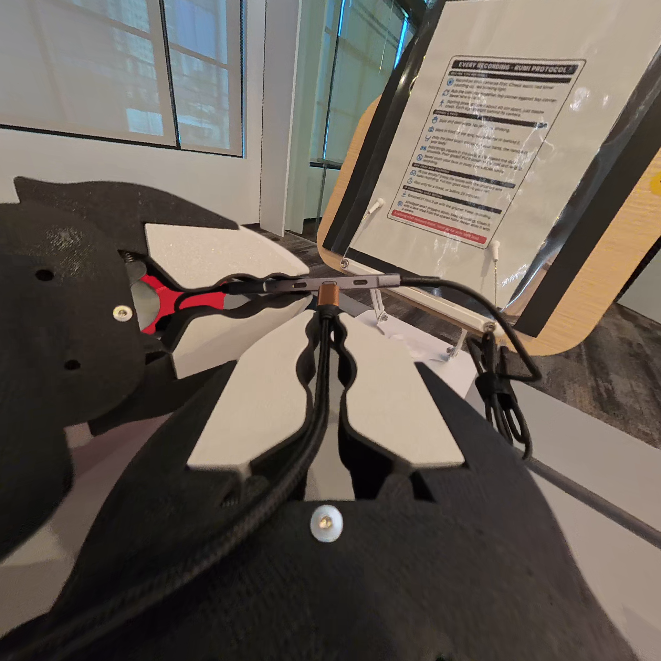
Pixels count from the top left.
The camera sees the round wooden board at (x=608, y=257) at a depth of 10.1 inches.
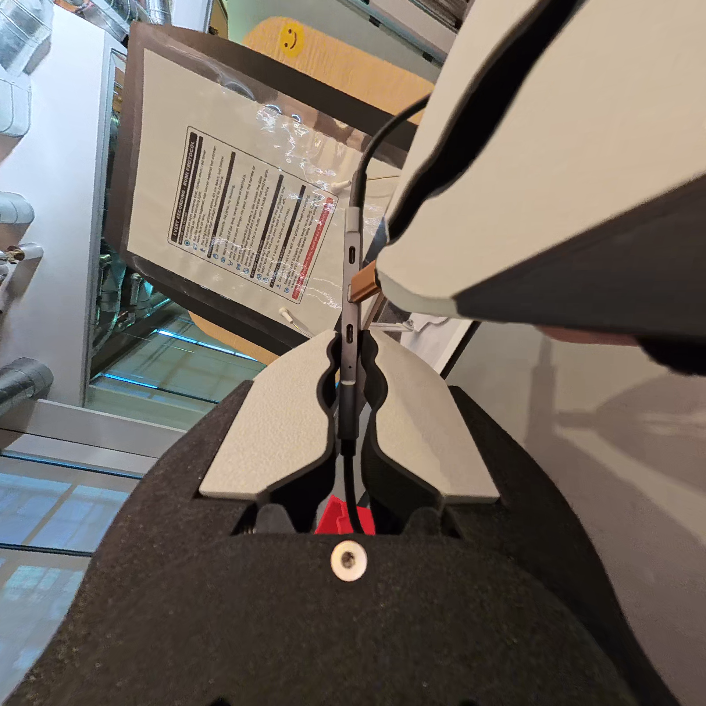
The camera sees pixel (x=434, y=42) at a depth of 118.9 inches.
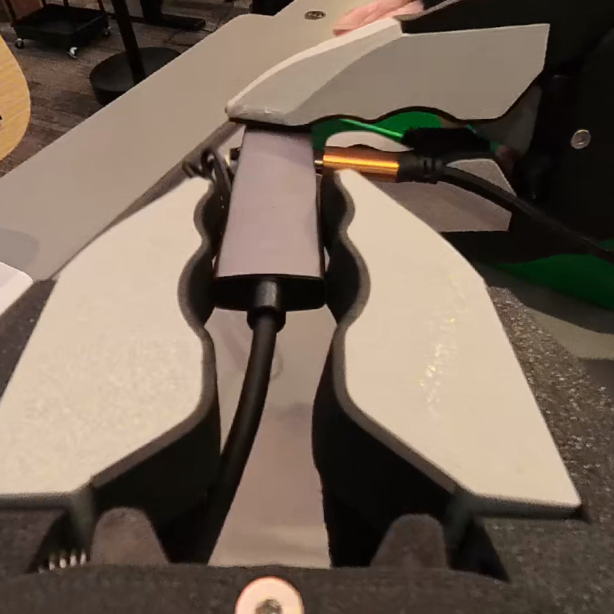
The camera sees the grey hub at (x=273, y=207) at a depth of 5.1 inches.
